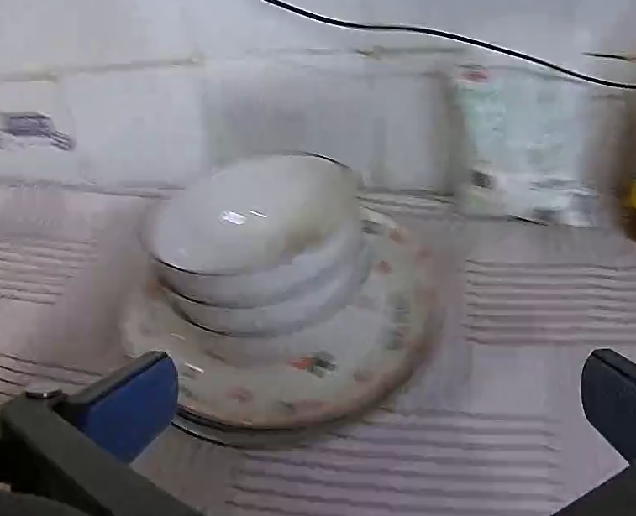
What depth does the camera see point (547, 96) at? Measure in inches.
approx. 16.9 in
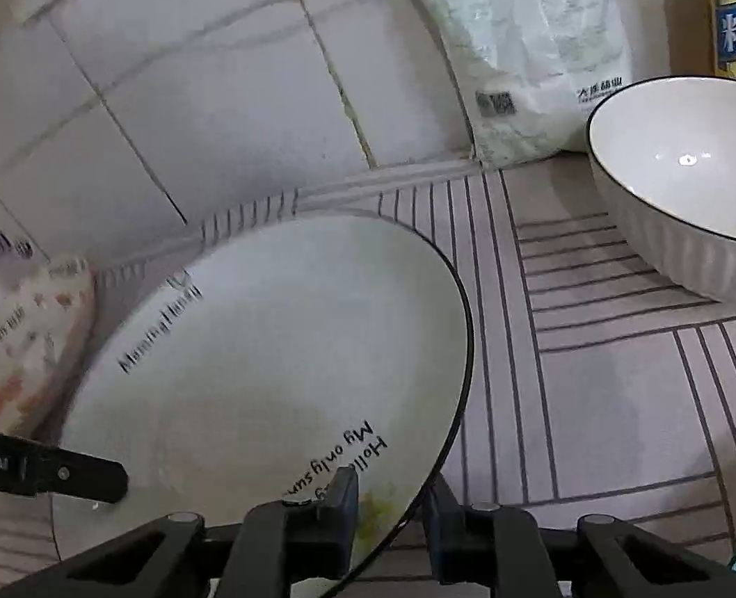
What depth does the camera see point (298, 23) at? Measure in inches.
approx. 10.8 in
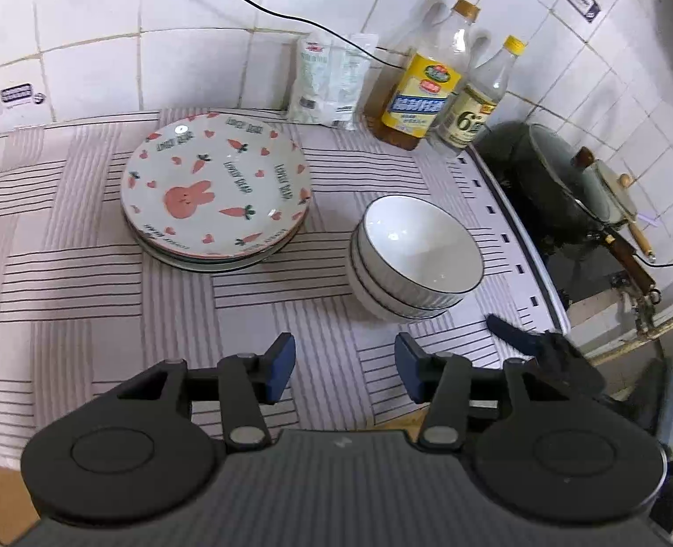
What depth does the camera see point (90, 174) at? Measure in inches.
approx. 11.9 in
